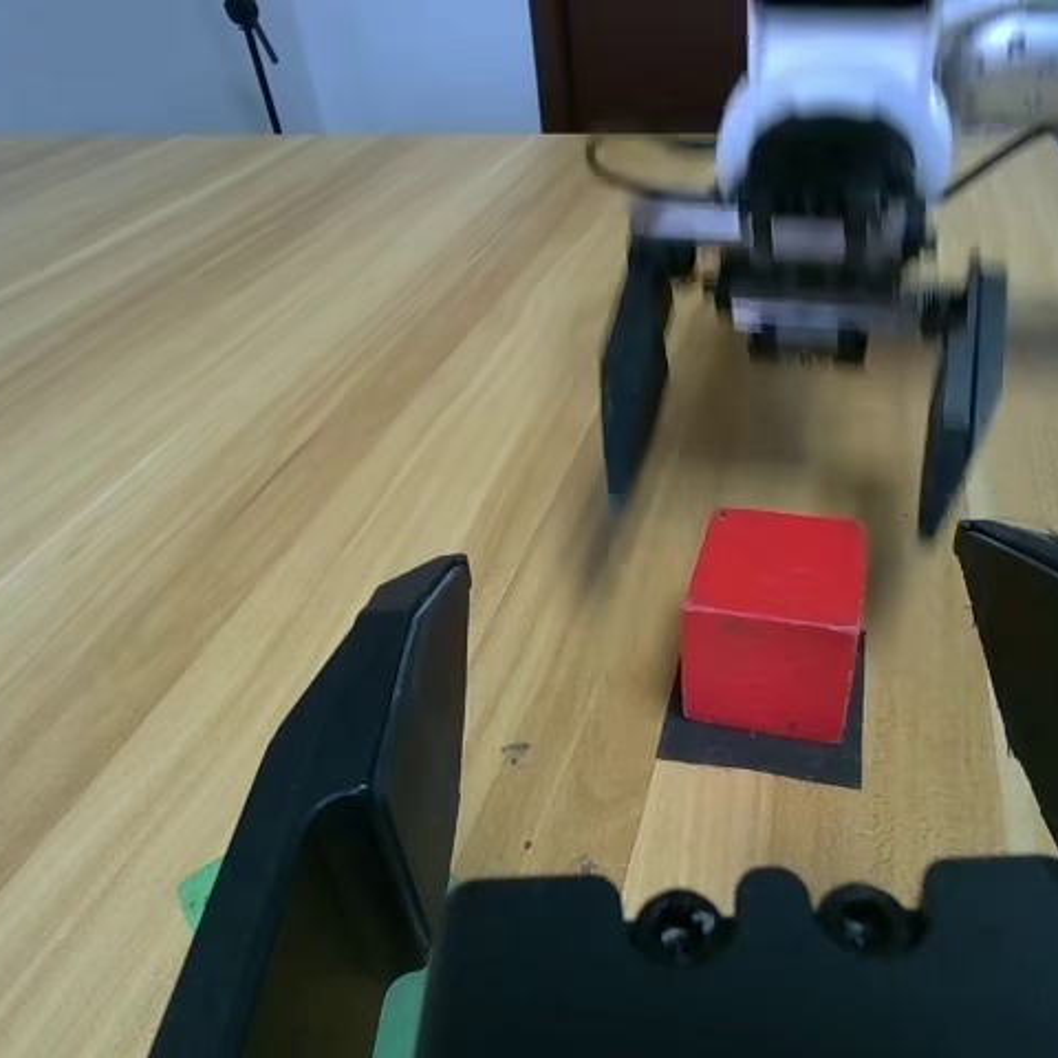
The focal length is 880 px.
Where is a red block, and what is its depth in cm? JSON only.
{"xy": [772, 611], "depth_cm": 20.2}
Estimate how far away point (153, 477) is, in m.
0.325
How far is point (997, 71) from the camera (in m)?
0.305
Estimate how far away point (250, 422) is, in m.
0.354
